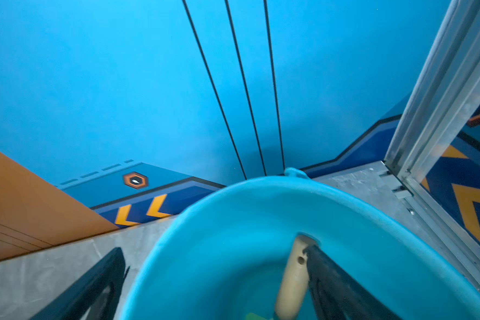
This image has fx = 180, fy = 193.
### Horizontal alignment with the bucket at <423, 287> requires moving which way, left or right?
right

